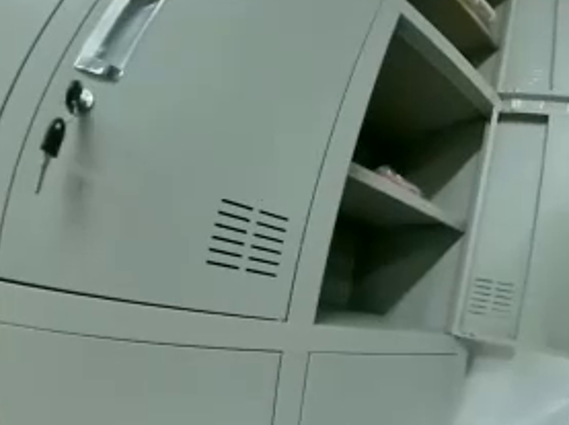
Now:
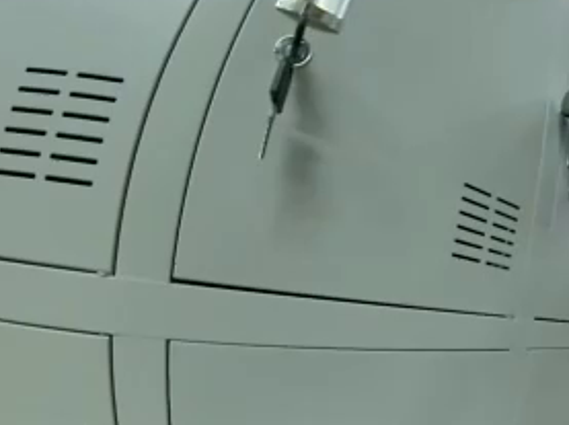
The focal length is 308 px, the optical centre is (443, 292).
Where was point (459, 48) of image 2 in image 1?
[232, 78]
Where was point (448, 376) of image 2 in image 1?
[213, 371]
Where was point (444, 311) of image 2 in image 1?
[202, 311]
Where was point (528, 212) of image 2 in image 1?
[298, 224]
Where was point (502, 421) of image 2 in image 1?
[287, 420]
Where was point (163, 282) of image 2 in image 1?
out of view
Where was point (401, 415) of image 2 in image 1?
[167, 401]
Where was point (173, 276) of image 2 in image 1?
out of view
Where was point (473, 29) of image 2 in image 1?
[252, 59]
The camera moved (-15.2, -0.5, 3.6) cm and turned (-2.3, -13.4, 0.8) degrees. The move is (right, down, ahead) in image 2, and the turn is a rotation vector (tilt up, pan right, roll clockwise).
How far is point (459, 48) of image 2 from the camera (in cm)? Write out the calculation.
In image 1: (232, 78)
Lens distortion: too large to triangulate
Estimated depth ≈ 20.9 cm
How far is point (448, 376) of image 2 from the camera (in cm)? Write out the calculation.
In image 1: (213, 371)
Lens distortion: too large to triangulate
Estimated depth ≈ 24.8 cm
